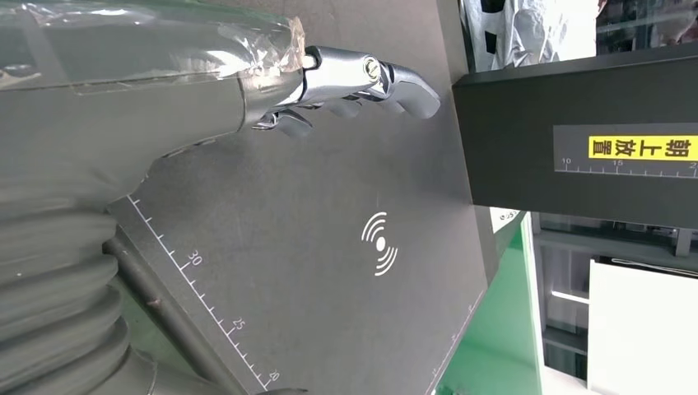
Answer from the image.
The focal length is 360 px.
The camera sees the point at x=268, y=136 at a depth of 20.0 centimetres.
